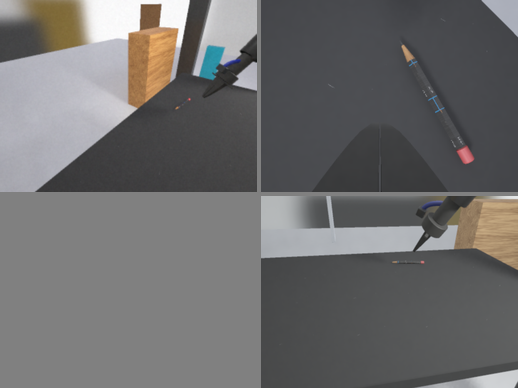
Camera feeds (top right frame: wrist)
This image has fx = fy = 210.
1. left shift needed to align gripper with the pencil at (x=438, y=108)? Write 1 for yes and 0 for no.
0
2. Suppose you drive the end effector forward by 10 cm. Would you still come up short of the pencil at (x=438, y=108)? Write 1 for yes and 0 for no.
0
